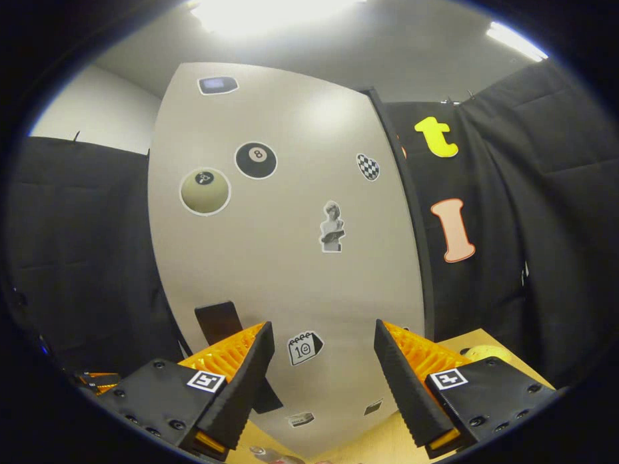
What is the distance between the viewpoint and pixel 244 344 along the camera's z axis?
11.1 centimetres

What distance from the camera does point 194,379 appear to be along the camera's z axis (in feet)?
0.192

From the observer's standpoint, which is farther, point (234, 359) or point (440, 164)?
point (440, 164)

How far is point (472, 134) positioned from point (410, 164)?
506 millimetres

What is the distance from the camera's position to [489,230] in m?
0.741

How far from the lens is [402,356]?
8.6 centimetres

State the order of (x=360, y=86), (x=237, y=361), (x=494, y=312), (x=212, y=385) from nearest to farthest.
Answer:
(x=212, y=385) < (x=237, y=361) < (x=360, y=86) < (x=494, y=312)

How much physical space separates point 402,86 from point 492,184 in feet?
2.837

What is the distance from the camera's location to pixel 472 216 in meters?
0.790

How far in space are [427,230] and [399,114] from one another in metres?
0.711

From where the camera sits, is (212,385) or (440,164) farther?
(440,164)

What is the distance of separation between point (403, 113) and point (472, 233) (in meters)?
0.788

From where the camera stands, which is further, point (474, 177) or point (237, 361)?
point (474, 177)

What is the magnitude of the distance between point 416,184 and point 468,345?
842mm

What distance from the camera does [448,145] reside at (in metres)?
0.845

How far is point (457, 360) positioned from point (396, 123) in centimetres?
114.6

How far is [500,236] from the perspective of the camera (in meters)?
0.701

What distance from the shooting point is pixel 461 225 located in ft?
2.614

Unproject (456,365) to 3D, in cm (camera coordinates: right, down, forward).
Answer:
(7.1, 7.4, 6.6)

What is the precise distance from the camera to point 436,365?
2.79 inches

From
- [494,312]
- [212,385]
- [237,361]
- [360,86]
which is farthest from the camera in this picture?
[494,312]

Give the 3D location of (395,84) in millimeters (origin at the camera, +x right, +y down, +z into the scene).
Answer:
(515, -1057, 954)

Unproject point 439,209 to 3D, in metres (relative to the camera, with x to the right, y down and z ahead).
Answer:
(0.575, -0.119, 0.821)
